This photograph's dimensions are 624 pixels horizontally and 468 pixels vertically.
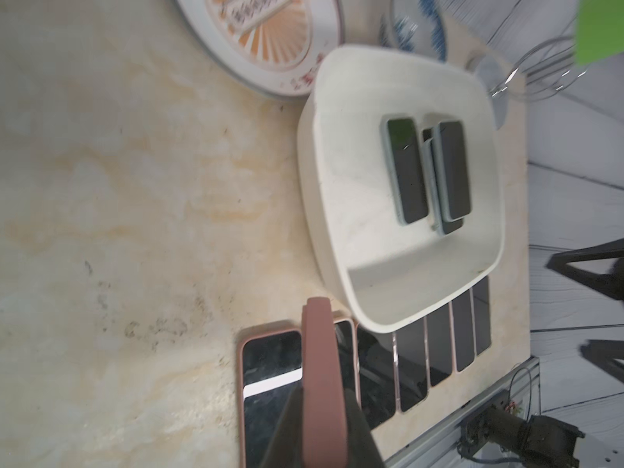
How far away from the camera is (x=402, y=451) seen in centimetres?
39.7

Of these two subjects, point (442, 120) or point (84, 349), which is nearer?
point (84, 349)

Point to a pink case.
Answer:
[321, 364]

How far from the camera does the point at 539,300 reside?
70.0cm

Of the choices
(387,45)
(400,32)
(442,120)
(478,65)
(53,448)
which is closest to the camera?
(53,448)

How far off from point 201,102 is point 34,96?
0.11m

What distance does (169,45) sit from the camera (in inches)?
9.63

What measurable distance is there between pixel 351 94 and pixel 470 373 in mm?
522

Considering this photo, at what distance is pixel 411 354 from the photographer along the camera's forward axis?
1.310ft

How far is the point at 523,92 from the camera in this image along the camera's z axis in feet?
2.24

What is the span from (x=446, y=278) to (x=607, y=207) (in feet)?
1.79

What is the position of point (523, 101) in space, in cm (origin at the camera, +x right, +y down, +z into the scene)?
(54.4, -31.7, 68.4)

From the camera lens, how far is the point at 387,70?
301 millimetres

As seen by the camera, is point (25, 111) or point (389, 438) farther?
point (389, 438)

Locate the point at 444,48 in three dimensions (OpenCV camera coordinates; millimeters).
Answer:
(192, -251, 392)

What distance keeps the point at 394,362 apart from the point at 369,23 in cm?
46.0

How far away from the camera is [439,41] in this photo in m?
0.39

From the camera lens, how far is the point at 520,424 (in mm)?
476
